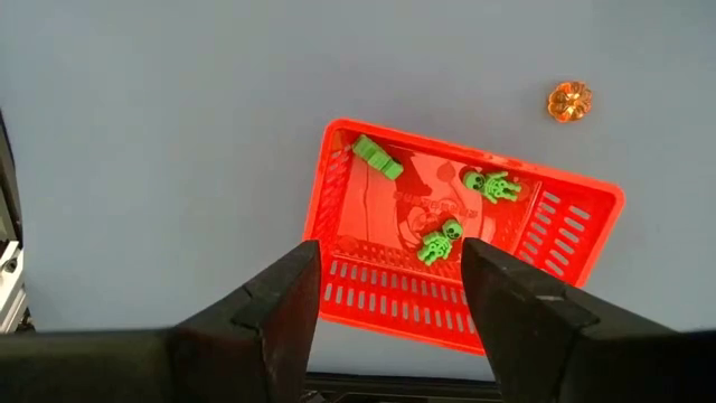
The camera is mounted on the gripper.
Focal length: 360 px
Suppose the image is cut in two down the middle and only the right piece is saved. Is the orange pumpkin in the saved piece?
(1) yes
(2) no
1
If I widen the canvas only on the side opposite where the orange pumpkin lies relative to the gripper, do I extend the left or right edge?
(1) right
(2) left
2
